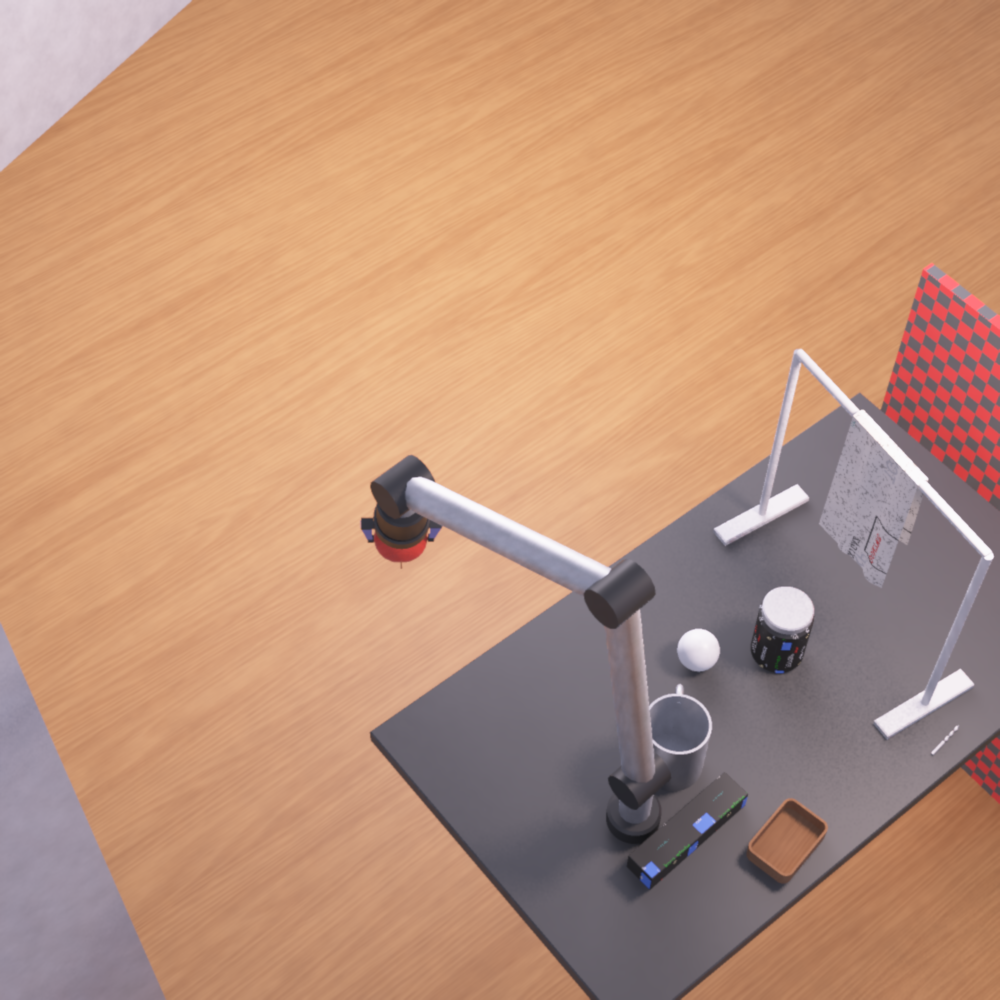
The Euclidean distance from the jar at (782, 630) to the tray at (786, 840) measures 0.9ft.
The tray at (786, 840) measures 0.2ft across.
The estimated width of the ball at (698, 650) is 0.2ft.
